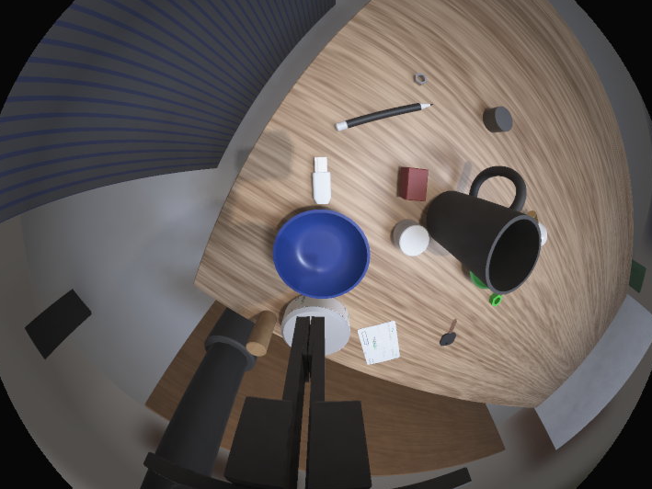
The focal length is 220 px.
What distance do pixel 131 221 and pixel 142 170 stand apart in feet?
2.641

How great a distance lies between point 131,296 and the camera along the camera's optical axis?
3.471 feet

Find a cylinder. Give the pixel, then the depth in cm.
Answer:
(411, 237), 20.8 cm

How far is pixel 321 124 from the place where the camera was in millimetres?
196

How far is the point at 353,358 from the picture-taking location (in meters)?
0.306

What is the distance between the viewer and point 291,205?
0.226 metres

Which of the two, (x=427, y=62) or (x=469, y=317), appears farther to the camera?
(x=469, y=317)

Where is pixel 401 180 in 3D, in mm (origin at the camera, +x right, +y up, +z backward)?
(77, 66, -208)

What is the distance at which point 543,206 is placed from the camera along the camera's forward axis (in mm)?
209

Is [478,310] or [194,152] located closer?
[478,310]

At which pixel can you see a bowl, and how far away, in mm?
(321, 254), 241 mm

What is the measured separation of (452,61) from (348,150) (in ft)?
0.579

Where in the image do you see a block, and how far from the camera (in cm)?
(413, 184), 19.0 cm

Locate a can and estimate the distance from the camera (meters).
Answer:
(319, 308), 0.233 meters

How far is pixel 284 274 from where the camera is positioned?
22.7 centimetres

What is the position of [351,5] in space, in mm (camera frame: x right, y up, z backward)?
(109, 996, -503)

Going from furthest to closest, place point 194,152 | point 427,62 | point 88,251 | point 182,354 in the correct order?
point 88,251
point 194,152
point 182,354
point 427,62

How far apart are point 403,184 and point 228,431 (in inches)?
21.79

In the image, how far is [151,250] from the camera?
922 millimetres

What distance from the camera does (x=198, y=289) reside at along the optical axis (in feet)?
3.254

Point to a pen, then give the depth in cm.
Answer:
(380, 115), 18.3 cm

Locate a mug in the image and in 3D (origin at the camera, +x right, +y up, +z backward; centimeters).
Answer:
[483,229], at (11.4, 1.1, -12.9)

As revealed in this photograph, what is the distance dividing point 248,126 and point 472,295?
866 mm
